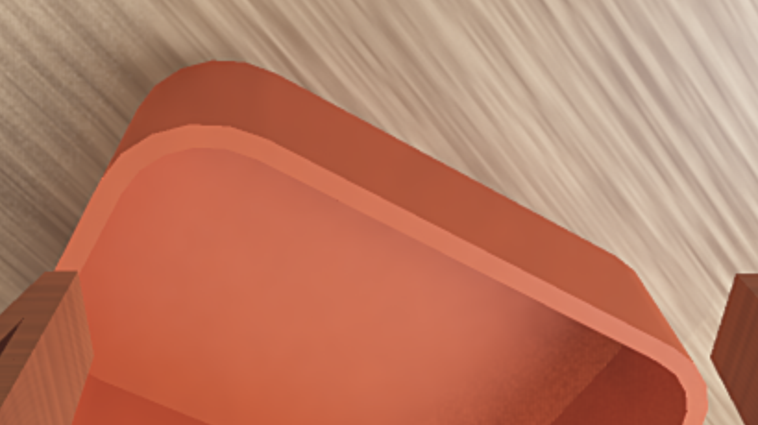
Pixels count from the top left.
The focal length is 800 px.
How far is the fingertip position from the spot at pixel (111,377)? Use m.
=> 0.187 m
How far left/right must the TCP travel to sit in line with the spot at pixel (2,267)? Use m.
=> left by 0.114 m
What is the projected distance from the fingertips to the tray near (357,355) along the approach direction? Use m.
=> 0.117 m
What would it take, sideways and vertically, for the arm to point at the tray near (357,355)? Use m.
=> left by 0.001 m; down by 0.112 m
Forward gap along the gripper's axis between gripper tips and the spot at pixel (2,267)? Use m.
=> 0.119 m
